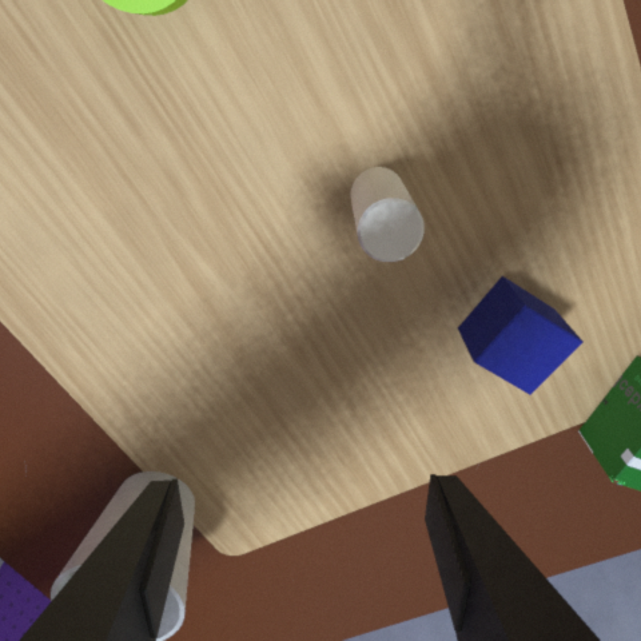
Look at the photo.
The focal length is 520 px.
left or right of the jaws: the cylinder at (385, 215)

right

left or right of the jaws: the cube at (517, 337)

right

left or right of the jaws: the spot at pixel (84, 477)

left

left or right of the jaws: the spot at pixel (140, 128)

left

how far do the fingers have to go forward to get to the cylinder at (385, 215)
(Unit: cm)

13.1 centimetres

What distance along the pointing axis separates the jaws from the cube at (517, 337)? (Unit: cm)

15.4 centimetres

